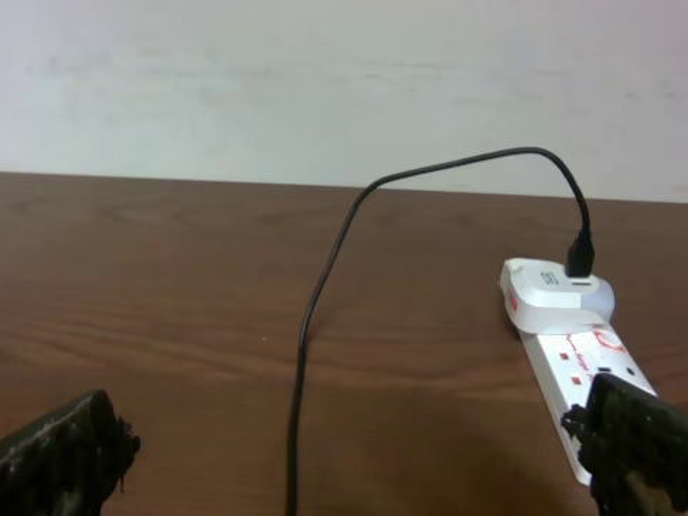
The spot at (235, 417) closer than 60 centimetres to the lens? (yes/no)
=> Yes.
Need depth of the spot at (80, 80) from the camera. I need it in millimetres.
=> 579 millimetres.
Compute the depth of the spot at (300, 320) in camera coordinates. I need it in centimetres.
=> 38 centimetres.
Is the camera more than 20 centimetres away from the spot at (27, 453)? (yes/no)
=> No.
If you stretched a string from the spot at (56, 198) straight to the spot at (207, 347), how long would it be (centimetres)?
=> 37 centimetres.
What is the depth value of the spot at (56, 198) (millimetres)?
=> 577 millimetres.
